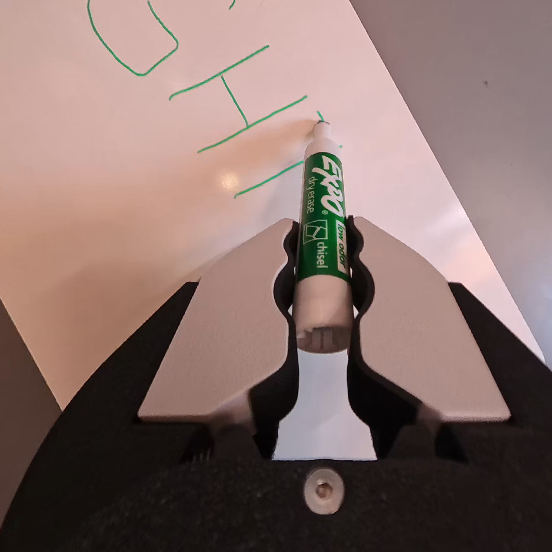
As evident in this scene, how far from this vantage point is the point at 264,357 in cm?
7.6

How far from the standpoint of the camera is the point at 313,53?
0.170 metres

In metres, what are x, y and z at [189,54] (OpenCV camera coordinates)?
(-0.043, -0.116, 0.179)

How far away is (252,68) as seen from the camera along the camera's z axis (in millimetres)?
175

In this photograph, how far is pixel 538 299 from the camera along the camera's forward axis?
16.5cm

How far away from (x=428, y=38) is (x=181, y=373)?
19.2cm

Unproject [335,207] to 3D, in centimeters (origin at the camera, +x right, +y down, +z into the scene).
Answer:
(2.2, -2.5, 11.9)

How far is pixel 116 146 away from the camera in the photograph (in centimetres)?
18.9

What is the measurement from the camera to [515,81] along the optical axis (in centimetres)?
15.6

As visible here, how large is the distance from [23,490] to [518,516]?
0.072m

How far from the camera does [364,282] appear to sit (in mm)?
96

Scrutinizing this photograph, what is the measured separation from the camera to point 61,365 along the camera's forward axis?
8.01 inches

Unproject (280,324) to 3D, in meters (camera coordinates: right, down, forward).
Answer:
(0.002, 0.011, 0.084)

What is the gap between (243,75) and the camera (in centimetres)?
17.6
